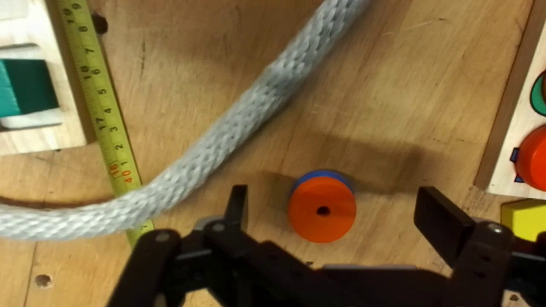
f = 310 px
What's the depth of the blue disc at <323, 173> in this frame? Answer: About 0.179 m
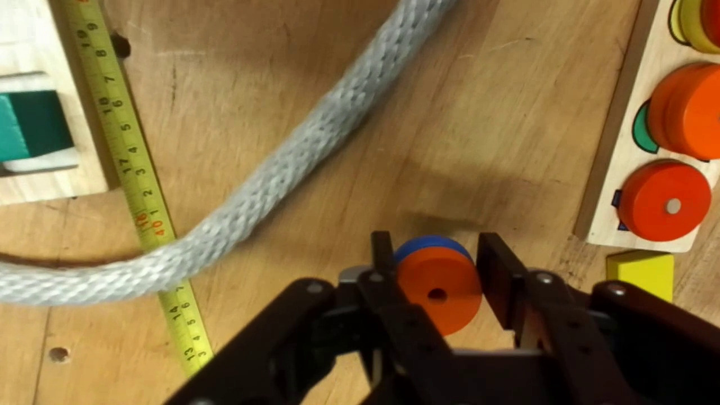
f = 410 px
What's the depth of the surface at <467, 84> in this frame? Answer: About 0.185 m
